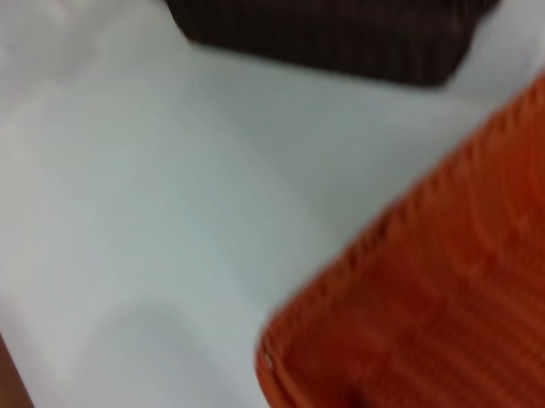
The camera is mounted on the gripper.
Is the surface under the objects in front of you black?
No, the surface is white.
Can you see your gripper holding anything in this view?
No, nothing visibly held
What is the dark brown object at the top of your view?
A basket
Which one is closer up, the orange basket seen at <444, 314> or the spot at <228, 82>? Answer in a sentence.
Looking at the orange basket seen at <444, 314> and the spot at <228, 82>, the camera sits closer to the orange basket seen at <444, 314>.
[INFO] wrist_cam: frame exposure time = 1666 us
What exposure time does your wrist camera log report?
1666 us
